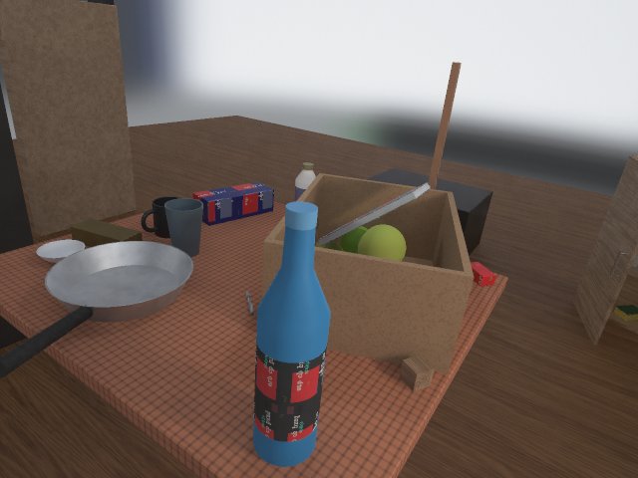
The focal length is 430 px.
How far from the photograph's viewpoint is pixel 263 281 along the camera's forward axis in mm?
656

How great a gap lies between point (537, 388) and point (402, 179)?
1.50m

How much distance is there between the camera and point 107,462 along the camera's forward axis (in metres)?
1.19

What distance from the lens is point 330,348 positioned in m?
0.68

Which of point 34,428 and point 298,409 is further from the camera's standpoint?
point 34,428

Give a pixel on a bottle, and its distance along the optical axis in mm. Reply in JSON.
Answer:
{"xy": [291, 348], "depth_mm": 418}

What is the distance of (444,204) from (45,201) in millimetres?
2271

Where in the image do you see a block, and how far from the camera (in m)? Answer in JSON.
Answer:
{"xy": [102, 233], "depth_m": 0.905}

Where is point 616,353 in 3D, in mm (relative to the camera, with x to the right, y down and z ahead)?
(1297, 497, 1867)

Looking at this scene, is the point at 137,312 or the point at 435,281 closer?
the point at 435,281

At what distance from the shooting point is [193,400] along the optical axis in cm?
56.3

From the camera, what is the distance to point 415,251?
100.2 cm

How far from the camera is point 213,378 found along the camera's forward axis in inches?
23.70

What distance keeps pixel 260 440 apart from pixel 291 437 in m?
0.04

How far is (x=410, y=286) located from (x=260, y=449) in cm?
28.7

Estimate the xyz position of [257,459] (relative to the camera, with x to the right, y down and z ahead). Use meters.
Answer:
(-0.070, 0.254, 0.493)

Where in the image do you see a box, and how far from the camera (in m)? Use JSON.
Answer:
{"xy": [482, 275], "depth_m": 0.910}

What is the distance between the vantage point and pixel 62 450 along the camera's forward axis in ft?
3.99

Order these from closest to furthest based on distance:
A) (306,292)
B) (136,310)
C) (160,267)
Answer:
(306,292) → (136,310) → (160,267)

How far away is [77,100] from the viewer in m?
2.33
